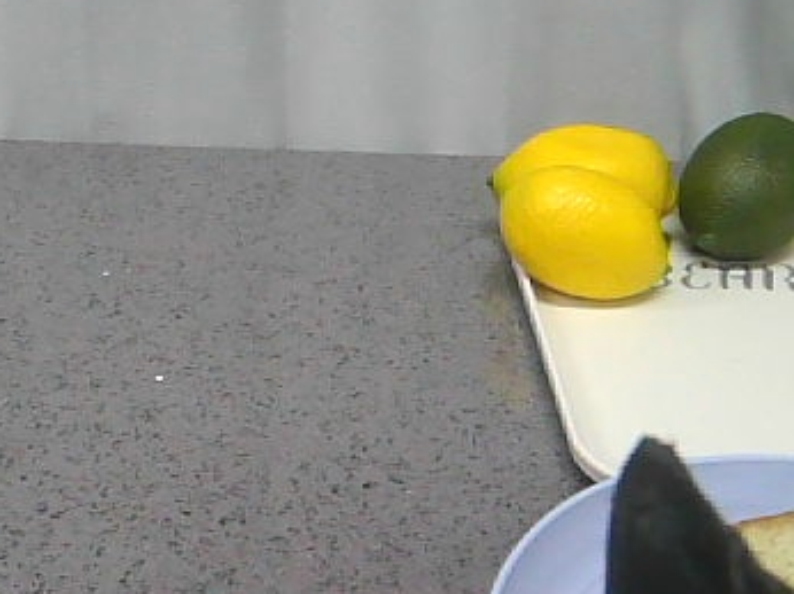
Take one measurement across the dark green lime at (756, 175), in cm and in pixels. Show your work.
Actual size ≈ 7.8 cm
Endpoints: (715, 258), (785, 118)
Size in the image = √((785 − 715)² + (258 − 118)²) = 157 px
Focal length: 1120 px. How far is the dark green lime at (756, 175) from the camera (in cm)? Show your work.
Depth = focal length × actual size / size in the image = 1120 × 7.8 / 157 = 55.6 cm
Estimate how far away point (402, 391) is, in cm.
47.5
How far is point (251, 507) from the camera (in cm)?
40.7
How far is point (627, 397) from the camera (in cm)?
47.3
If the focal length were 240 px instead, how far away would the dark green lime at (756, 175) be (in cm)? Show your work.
Depth = focal length × actual size / size in the image = 240 × 7.8 / 157 = 11.9 cm
